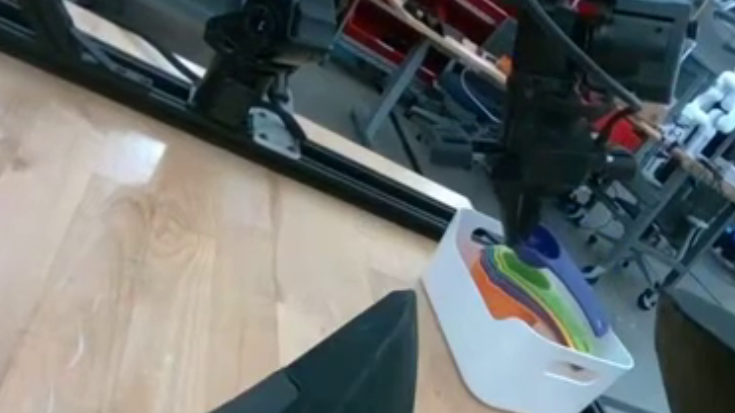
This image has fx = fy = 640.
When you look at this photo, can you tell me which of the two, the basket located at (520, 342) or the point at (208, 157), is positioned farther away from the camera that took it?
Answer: I'd go with the point at (208, 157).
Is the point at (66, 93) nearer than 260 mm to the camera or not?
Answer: no
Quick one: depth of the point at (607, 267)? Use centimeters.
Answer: The camera is 366 cm from the point at (607, 267).
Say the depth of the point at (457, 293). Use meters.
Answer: Depth: 0.55 m.
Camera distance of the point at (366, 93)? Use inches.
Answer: The point at (366, 93) sits about 158 in away.
